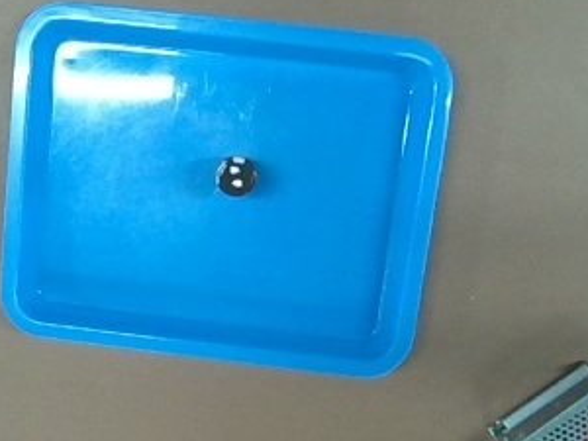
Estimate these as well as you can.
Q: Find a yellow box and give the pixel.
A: I can't see the yellow box here.
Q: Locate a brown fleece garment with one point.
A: I can't spot any brown fleece garment.
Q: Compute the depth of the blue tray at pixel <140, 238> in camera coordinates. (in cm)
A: About 61.9 cm.
